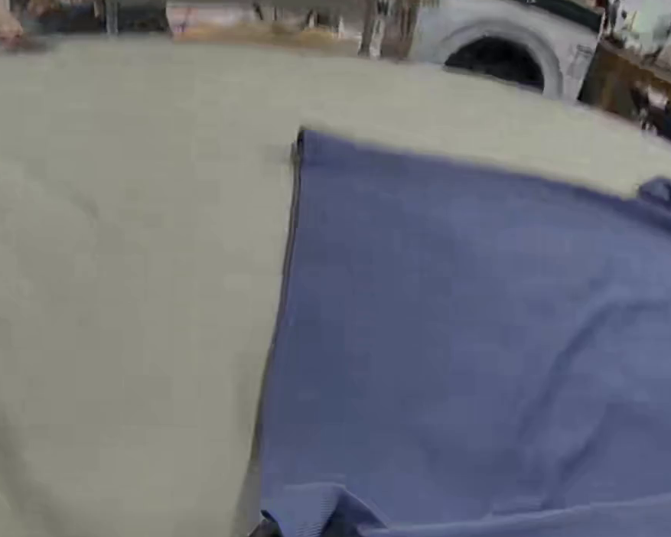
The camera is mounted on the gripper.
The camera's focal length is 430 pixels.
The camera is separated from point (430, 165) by 41 cm.
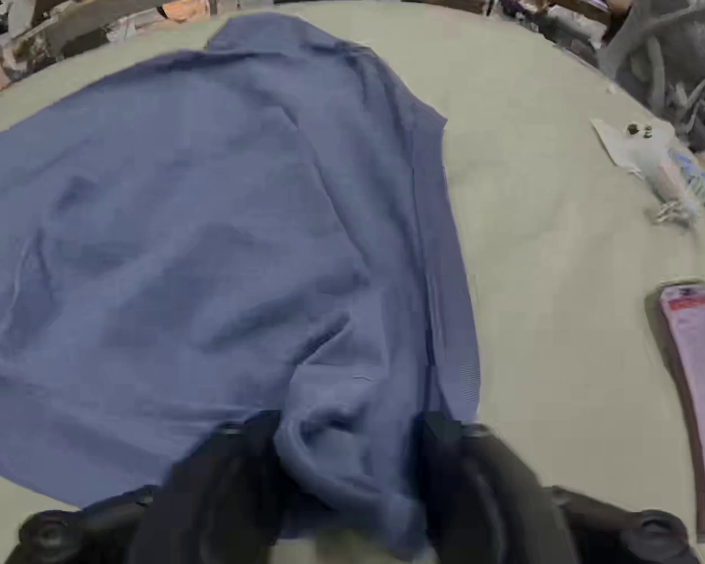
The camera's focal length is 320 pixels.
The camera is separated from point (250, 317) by 12 cm.
